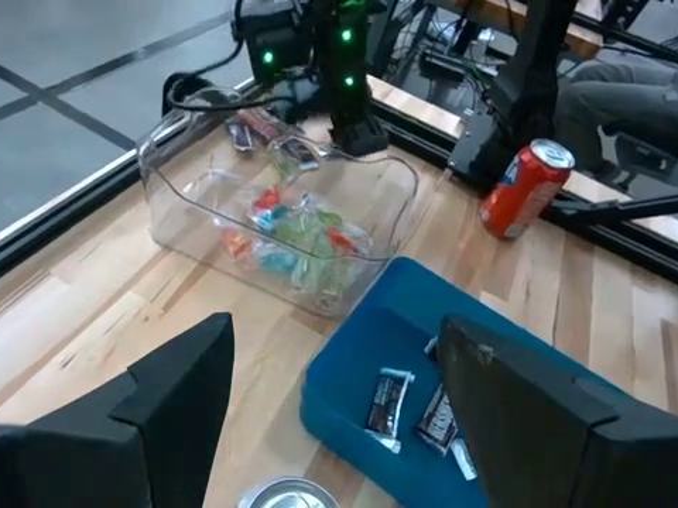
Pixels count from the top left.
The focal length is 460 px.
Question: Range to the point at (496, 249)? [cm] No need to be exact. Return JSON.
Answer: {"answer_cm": 62}

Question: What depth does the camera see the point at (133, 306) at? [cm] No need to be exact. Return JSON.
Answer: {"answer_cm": 41}

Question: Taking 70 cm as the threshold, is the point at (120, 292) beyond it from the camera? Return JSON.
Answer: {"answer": false}

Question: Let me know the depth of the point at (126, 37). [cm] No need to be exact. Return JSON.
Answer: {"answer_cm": 242}

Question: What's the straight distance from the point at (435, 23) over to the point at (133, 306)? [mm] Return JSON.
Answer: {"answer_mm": 2696}

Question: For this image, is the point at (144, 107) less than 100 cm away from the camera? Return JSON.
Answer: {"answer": false}

